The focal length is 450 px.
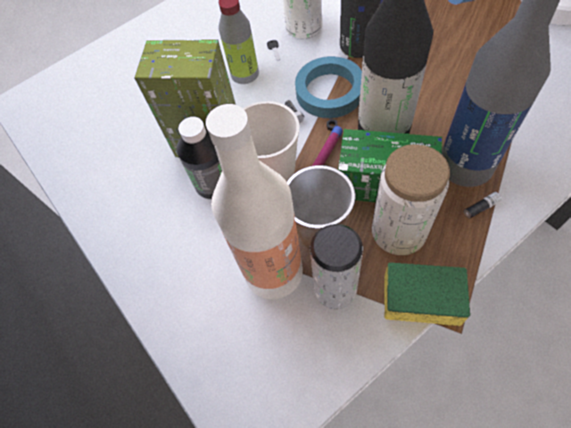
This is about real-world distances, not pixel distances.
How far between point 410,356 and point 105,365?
30.82 inches

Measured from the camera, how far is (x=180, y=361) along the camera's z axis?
1.796ft

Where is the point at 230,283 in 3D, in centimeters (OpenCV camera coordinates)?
(-7.1, 9.0, 58.9)

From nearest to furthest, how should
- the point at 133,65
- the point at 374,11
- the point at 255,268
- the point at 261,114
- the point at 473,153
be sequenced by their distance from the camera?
1. the point at 255,268
2. the point at 473,153
3. the point at 261,114
4. the point at 374,11
5. the point at 133,65

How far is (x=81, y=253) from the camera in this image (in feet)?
3.332

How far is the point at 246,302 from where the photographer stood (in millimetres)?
575

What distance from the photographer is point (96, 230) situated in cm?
64.5

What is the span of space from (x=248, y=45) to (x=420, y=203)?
38.7 centimetres

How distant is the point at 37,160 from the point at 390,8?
1.877 ft

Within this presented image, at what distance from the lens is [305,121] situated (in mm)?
705

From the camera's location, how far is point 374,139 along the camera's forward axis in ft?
1.924

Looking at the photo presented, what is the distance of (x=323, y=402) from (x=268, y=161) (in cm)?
28.9

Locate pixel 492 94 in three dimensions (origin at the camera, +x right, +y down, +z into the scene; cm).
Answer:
(21.8, -12.5, 47.7)

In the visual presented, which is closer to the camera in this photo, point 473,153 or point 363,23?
point 473,153

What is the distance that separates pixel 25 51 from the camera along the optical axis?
182.5cm

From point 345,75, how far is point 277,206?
1.330 ft

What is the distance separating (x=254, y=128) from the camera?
623 millimetres

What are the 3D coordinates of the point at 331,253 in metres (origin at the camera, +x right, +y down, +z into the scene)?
(0.046, 0.039, 0.451)

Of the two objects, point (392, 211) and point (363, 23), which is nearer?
point (392, 211)

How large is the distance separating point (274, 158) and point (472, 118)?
0.770 feet

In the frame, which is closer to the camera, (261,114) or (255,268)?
(255,268)

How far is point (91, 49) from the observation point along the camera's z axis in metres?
0.828

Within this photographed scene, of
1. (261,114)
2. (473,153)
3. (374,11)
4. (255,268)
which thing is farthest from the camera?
(374,11)
